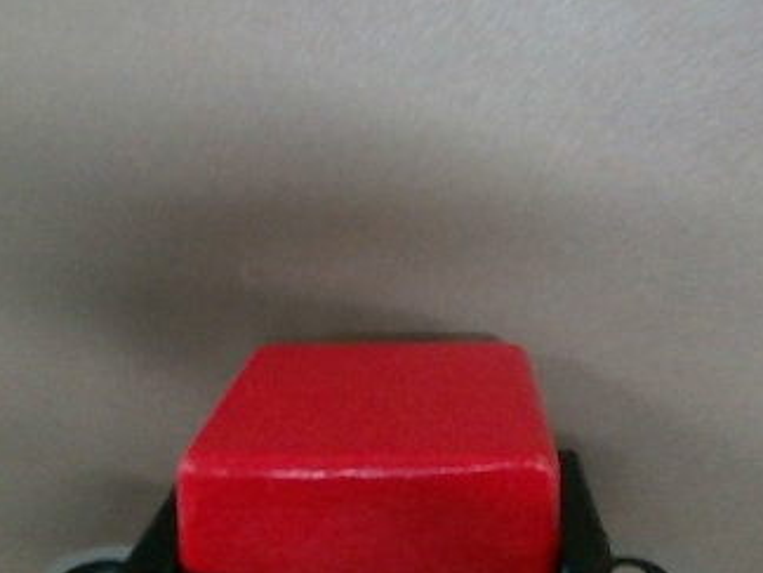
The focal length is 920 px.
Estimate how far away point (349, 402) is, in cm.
13.5
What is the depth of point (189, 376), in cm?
17.3
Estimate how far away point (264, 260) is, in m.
0.17
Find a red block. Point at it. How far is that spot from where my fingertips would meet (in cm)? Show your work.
Where the fingertips would meet: at (383, 499), depth ≈ 16.4 cm
Red block: at (368, 486), depth ≈ 11.5 cm
Forward = object depth - fingertip depth = 11.5 - 16.4 = -4.9 cm
Right of the fingertips ≈ 0.1 cm
Down from the fingertips ≈ -2.0 cm
Total distance = sqrt(forward^2 + right^2 + down^2) = sqrt((-4.9)^2 + 0.1^2 + (-2.0)^2) = 5.3 cm
